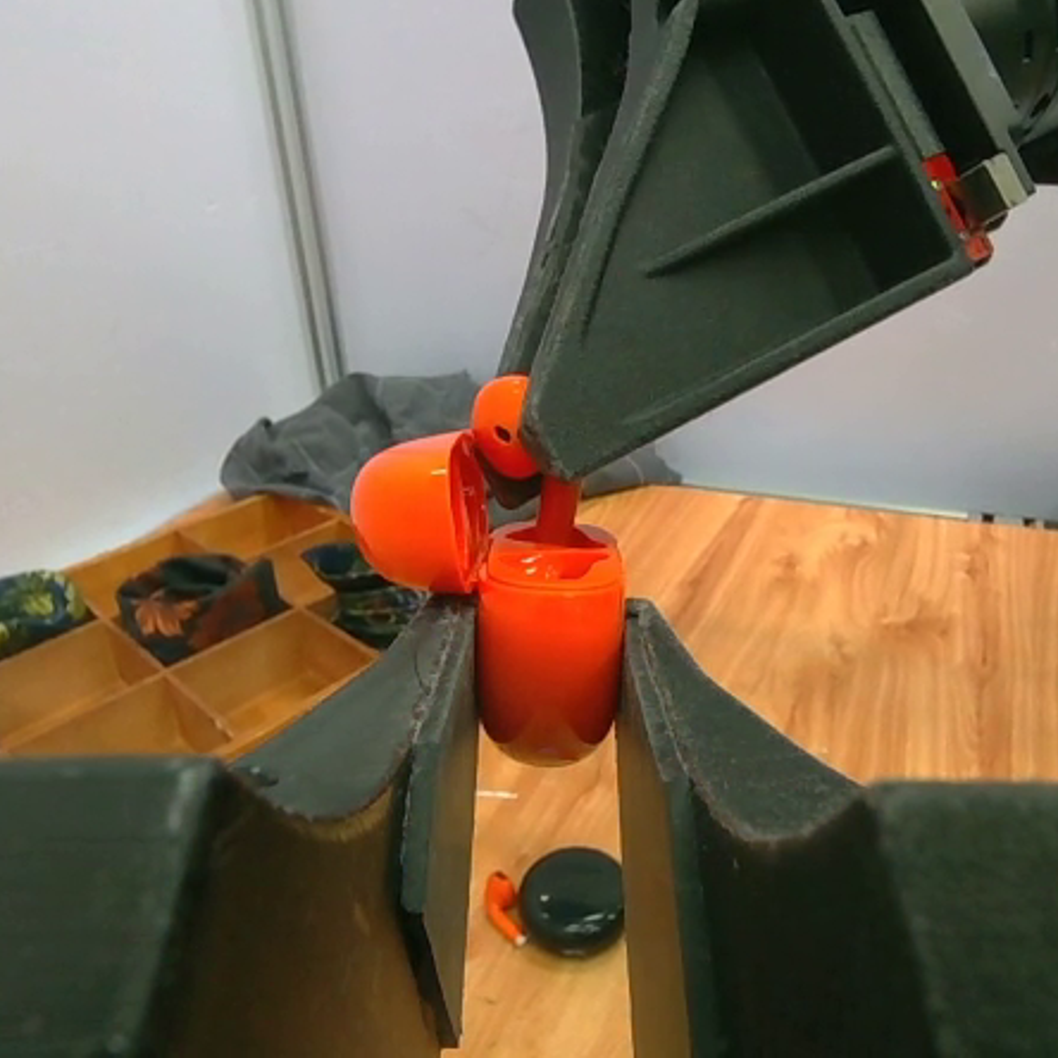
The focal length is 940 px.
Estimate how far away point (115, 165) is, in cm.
73.9
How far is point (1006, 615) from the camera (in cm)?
57.7
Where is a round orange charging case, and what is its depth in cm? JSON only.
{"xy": [549, 575], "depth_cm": 12.3}
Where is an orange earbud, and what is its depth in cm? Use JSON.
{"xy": [501, 897], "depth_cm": 39.6}
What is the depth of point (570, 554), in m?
0.127
